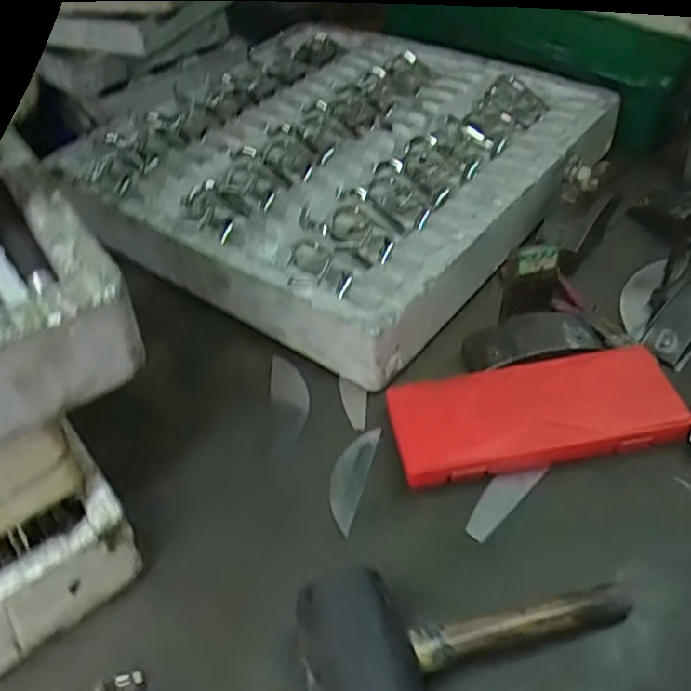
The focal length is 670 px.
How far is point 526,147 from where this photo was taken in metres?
0.800

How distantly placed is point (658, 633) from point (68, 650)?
1.427 ft

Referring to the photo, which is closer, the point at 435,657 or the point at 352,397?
the point at 435,657

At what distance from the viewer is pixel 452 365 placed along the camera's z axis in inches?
26.57

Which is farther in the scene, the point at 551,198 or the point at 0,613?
the point at 551,198

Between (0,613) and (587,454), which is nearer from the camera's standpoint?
(0,613)

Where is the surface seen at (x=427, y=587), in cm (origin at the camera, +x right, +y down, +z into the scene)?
(6.3, 18.6, 51.5)

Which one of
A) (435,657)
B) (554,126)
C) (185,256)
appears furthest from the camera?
(554,126)

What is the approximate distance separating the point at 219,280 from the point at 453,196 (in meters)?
0.270

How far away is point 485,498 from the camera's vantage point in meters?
0.567

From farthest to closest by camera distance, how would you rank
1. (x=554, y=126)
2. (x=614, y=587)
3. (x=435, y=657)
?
1. (x=554, y=126)
2. (x=614, y=587)
3. (x=435, y=657)

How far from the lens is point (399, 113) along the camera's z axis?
863mm

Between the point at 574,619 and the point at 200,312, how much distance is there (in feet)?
1.623

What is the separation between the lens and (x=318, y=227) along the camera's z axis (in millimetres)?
723

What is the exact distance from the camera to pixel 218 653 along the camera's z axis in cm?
49.4

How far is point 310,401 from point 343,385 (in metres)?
0.037

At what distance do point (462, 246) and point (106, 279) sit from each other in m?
0.403

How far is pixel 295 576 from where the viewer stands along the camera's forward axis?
51.1 cm

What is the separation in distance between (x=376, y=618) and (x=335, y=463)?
19.0 centimetres

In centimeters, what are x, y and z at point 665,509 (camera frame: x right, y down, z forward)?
(26.7, 13.6, 55.9)

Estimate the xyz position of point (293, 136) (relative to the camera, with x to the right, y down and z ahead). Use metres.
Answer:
(-0.066, -0.264, 0.847)

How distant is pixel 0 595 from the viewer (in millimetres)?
449

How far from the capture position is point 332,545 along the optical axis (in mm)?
536
